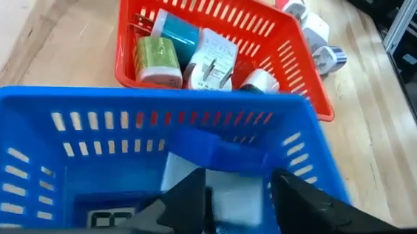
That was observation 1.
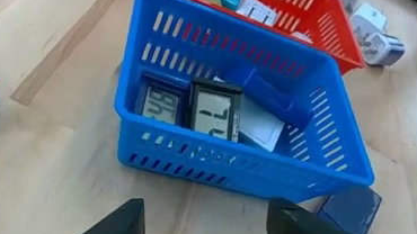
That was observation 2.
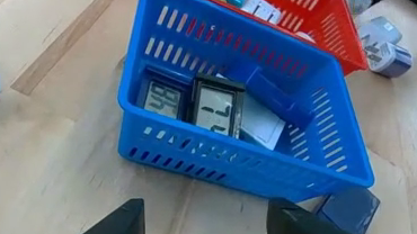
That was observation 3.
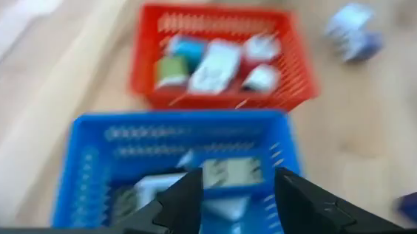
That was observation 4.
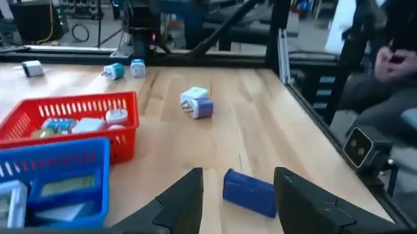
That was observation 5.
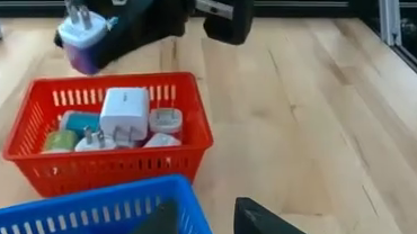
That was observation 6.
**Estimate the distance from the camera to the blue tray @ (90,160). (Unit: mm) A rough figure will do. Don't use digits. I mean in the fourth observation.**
One hundred sixty-seven millimetres.

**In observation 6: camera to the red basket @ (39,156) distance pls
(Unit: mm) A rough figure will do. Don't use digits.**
Two hundred sixty-four millimetres.

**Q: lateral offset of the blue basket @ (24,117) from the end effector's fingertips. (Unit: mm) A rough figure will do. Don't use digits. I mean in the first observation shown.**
Left: eighty-nine millimetres.

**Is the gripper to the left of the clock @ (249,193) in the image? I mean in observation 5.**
Yes.

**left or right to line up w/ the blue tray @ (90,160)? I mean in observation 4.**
Left.

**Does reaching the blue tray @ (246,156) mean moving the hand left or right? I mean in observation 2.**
Right.

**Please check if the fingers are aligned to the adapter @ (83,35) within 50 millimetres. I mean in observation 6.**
No.

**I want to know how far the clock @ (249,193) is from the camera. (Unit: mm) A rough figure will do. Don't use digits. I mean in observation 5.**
Two hundred fifty millimetres.

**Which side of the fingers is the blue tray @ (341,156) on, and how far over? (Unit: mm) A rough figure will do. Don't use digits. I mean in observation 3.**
Right: ninety-five millimetres.

